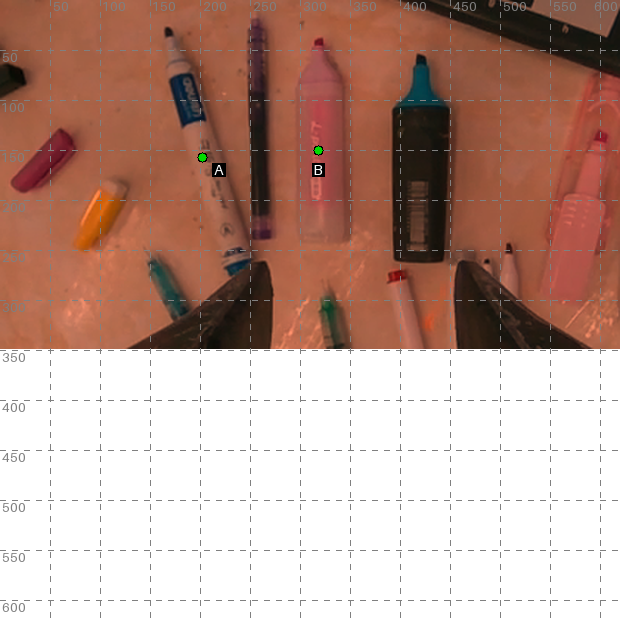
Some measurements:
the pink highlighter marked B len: 10.2 cm
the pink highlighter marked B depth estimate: 31.1 cm
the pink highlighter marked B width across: 2.4 cm
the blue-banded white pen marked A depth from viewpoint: 32.5 cm
